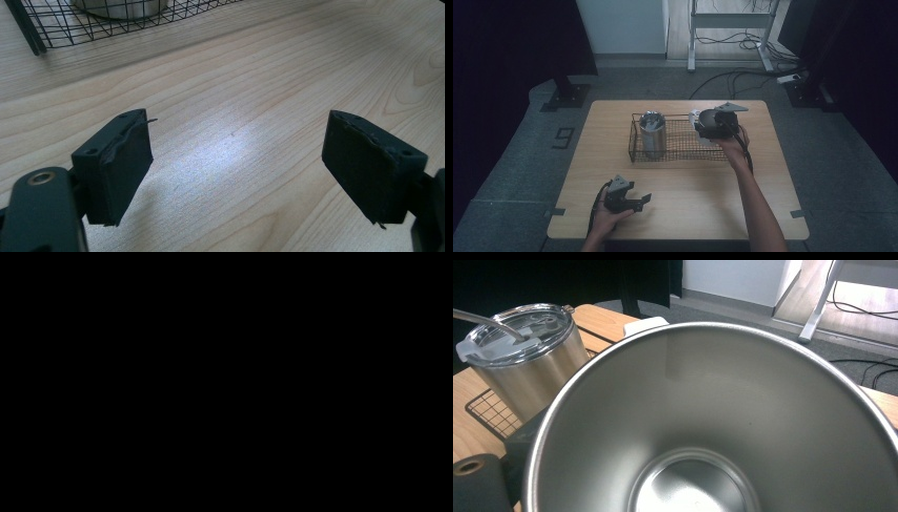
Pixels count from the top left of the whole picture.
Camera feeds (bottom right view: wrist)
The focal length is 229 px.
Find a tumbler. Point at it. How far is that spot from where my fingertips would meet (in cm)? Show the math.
Where the fingertips would meet: at (693, 399), depth ≈ 11.2 cm
Tumbler: at (525, 359), depth ≈ 16.9 cm
Forward = object depth − fingertip depth = 16.9 − 11.2 = 5.7 cm
Right of the fingertips ≈ -12.0 cm
Down from the fingertips ≈ -2.6 cm
Total distance = √(forward² + right² + down²) = √(5.7² + (-12.0)² + (-2.6)²) = 13.5 cm
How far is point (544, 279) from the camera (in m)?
1.111
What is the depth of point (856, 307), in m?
1.698
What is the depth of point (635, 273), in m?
1.438
